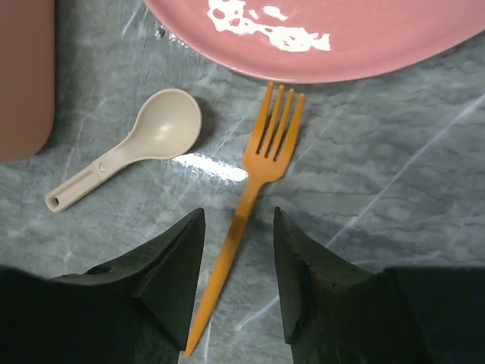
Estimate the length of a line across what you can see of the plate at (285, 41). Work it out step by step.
Actual size ≈ 11.4 cm
Edge pixels: (183, 41), (462, 41)
Size in the image = 462 - 183 = 279 px
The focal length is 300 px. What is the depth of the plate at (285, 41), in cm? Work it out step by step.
Depth = focal length · actual size / size in the image = 300 · 11.4 / 279 = 12.3 cm
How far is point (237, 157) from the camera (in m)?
0.158
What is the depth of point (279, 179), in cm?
15.4
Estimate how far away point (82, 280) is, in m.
0.060
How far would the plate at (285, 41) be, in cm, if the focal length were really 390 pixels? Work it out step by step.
Depth = focal length · actual size / size in the image = 390 · 11.4 / 279 = 15.9 cm
